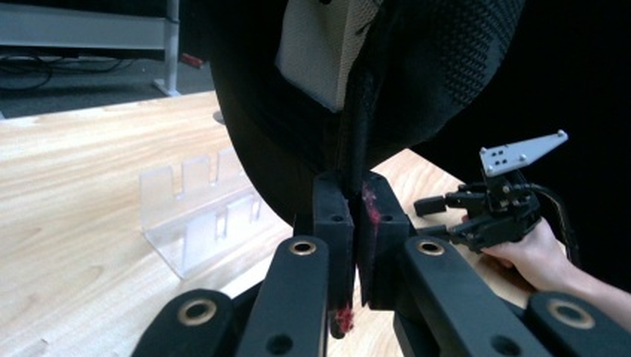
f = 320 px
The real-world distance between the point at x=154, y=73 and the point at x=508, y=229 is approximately 2.03 metres.
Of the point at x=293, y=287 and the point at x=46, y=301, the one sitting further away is the point at x=46, y=301.
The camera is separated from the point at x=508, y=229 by 0.35 metres.
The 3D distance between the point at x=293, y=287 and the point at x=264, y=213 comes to 0.26 metres.
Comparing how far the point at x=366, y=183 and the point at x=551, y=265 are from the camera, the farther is the point at x=551, y=265.
